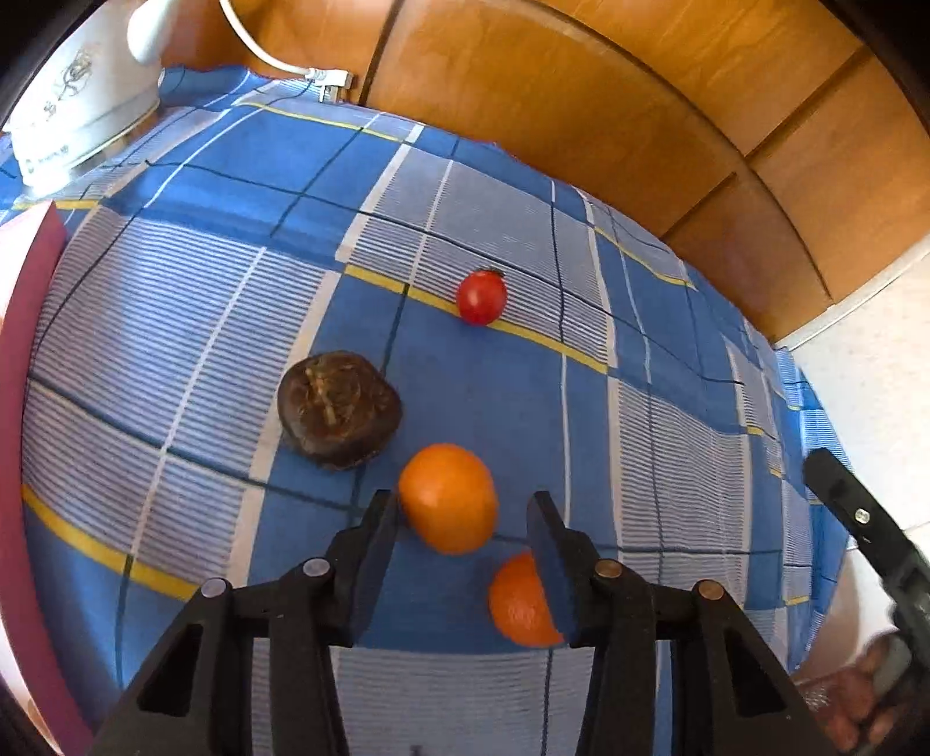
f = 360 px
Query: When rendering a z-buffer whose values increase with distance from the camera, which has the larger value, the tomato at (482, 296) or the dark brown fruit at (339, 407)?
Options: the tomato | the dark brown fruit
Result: the tomato
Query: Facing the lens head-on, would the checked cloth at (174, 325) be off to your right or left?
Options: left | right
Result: right
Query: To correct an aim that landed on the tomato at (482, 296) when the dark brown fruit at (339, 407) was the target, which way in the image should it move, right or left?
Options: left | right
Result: left
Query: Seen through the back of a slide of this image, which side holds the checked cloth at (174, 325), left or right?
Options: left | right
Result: right
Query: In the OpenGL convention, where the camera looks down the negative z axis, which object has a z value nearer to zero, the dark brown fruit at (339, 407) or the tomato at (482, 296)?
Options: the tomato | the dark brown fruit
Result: the dark brown fruit
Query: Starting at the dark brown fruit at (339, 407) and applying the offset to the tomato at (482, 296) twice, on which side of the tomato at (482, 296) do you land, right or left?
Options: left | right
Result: right
